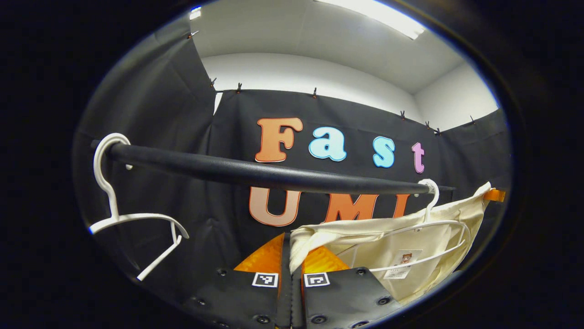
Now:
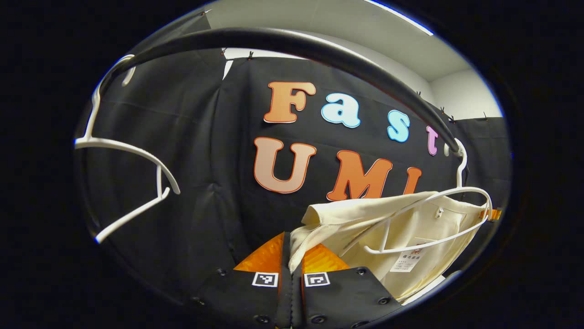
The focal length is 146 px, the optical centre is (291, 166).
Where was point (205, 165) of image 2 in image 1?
[202, 201]
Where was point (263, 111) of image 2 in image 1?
[254, 150]
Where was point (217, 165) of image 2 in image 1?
[213, 201]
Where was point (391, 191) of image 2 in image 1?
[381, 214]
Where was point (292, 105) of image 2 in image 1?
[281, 143]
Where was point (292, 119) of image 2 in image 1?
[282, 158]
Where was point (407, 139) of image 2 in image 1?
[393, 164]
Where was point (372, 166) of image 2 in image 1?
[360, 195]
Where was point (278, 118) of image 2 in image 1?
[269, 157]
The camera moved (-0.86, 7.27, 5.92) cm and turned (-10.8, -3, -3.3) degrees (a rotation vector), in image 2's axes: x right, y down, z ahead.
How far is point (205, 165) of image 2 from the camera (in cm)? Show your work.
In image 1: (202, 201)
Lens distortion: too large to triangulate
Depth by eye ≈ 74.2 cm
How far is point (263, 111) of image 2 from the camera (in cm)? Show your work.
In image 1: (254, 150)
Lens distortion: too large to triangulate
Depth by eye ≈ 79.0 cm
